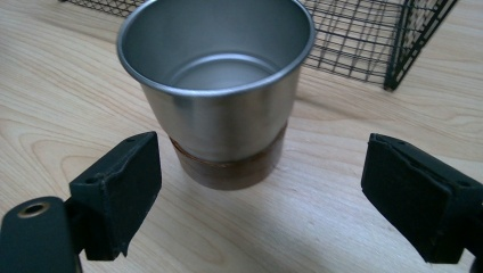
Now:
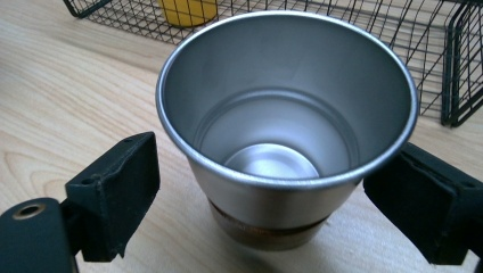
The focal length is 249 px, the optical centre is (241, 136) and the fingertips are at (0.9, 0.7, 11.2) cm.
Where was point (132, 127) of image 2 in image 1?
[112, 96]
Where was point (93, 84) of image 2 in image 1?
[77, 60]
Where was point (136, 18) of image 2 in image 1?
[116, 1]
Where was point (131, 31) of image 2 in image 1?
[112, 12]
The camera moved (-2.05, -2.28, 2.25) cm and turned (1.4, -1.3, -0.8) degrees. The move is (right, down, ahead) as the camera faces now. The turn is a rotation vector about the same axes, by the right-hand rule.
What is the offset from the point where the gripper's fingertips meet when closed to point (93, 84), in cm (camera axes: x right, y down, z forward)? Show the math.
In image 1: (77, 60)
Lens distortion: small
Corrected for the turn = (77, 60) rotated by (-1.4, 1.3, 0.8) degrees = (87, 65)
Parallax in y = 65 - 84 = -19 px
Pixels from centre = 65 - 136 = -71 px
Depth = (focal length * move down - pixels from centre * move ahead) / parallax = (249 * (-2.28) - (-71) * 2.25) / (-19) = (-567.72 - (-159.75)) / (-19) = -407.97 / (-19) = 21.5 cm
Right of the camera = (x - centre x) * depth / focal length = (93 - 241) * 21.5 / 249 = -12.8 cm
Down from the camera = (y - centre y) * depth / focal length = (84 - 136) * 21.5 / 249 = -4.5 cm
From the fingertips = (right, down, depth) - fingertips = (-12.8, -4.5, 21.5) - (0.9, 0.7, 11.2) = (-13.7, -5.2, 10.3) cm
Would the fingertips close on that exact spot? no
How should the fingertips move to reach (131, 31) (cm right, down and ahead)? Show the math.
In image 1: (112, 12)
Lens distortion: small, but the shift is too small to rely on once the turn is undone
Depth ~ 25.4 cm
Right of the camera ~ -11.3 cm
Down from the camera ~ -10.9 cm
From the fingertips = (right, down, depth) - fingertips = (-11.3, -10.9, 25.4) - (0.9, 0.7, 11.2) = (-12.2, -11.6, 14.2) cm
Would the fingertips close on that exact spot? no
